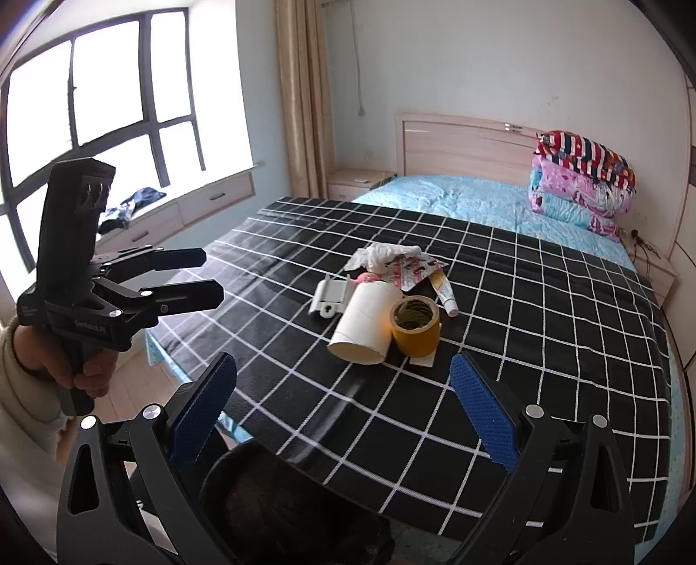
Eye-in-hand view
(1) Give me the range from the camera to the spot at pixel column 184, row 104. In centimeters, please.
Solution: Approximately 150.7 cm
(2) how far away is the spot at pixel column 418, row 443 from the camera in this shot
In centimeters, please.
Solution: Approximately 18.2 cm
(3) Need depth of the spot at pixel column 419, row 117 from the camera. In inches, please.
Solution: Approximately 64.7 in
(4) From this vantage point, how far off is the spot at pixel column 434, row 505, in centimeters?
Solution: Approximately 13.6 cm
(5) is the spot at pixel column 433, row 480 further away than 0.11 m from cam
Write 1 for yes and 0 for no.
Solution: 1
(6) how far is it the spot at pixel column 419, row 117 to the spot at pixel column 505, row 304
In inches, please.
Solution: Approximately 73.7 in
